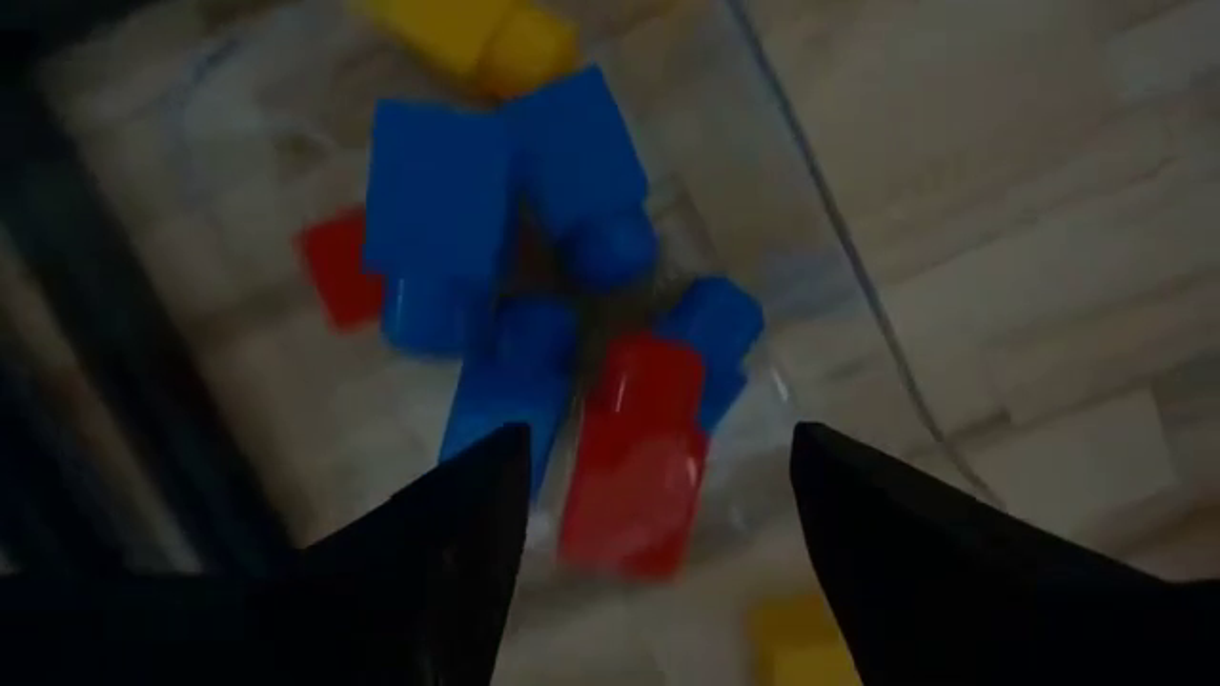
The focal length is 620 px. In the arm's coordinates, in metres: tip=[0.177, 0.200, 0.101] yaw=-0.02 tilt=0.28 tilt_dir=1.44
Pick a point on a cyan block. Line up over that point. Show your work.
Cyan block: at (713, 321)
Where the gripper would land: (650, 413)
Error right in the image ≈ 0.022 m
Error up in the image ≈ 0.021 m
Image right, in the arm's axes = (cos(yaw), sin(yaw)) = (cos(-0.02), sin(-0.02)) = (1.000, -0.020)
Image up, in the arm's axes = (-sin(yaw), cos(yaw)) = (0.020, 1.000)
Move = error right × image right + error up × image up = 0.022 × (1.000, -0.020) + 0.021 × (0.020, 1.000) = (0.022, 0.021) m
Goal = tip + move = (0.177, 0.200) + (0.022, 0.021) = (0.199, 0.221) m
Length of the move = √(0.022² + 0.021²) = 0.030 m
Lined up already (within 0.02 m)? 0.030 ≥ 0.02, so no
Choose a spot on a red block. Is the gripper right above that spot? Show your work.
Red block: at (328, 241)
Where the gripper would land: (650, 413)
Error right in the image ≈ -0.087 m
Error up in the image ≈ 0.044 m
Image right, in the arm's axes = (cos(yaw), sin(yaw)) = (cos(-0.02), sin(-0.02)) = (1.000, -0.020)
Image up, in the arm's axes = (-sin(yaw), cos(yaw)) = (0.020, 1.000)
Move = error right × image right + error up × image up = -0.087 × (1.000, -0.020) + 0.044 × (0.020, 1.000) = (-0.086, 0.046) m
Goal = tip + move = (0.177, 0.200) + (-0.086, 0.046) = (0.091, 0.246) m
Length of the move = √((-0.086)² + 0.046²) = 0.098 m
Lined up (within 0.02 m)? 0.098 ≥ 0.02, so no
